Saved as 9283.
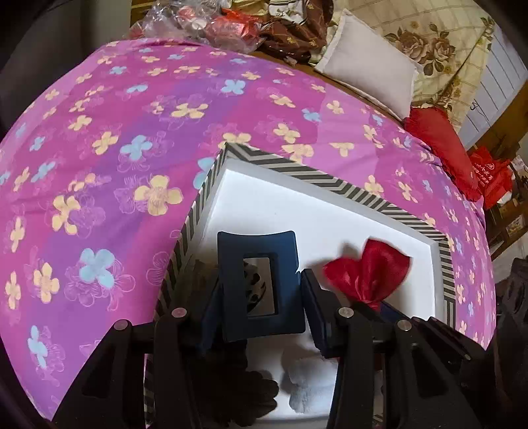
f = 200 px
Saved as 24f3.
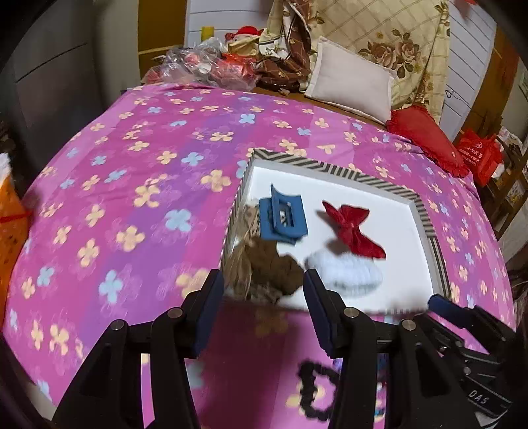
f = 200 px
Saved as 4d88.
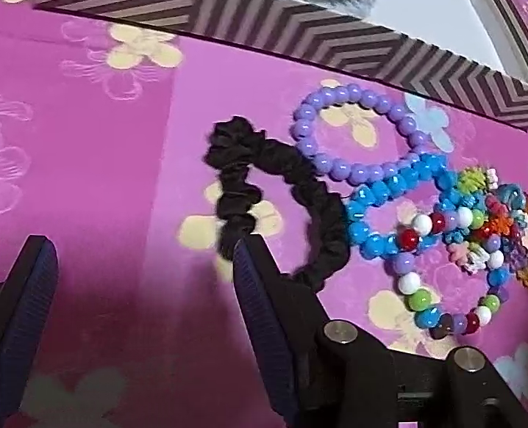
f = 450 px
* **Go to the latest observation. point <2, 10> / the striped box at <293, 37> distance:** 6 in.
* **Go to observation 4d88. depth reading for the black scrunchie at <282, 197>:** 7 in.
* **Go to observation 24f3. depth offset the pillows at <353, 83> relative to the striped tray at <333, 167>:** 14 in.
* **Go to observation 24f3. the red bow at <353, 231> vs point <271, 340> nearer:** Point <271, 340>.
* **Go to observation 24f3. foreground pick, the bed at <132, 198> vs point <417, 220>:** The bed at <132, 198>.
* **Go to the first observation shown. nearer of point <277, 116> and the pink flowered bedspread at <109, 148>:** The pink flowered bedspread at <109, 148>.
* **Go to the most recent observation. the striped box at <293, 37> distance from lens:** 8 in.
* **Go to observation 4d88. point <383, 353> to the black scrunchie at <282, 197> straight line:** 4 in.
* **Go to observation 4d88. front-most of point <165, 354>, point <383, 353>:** Point <383, 353>.
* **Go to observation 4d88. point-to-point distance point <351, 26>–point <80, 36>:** 5 in.
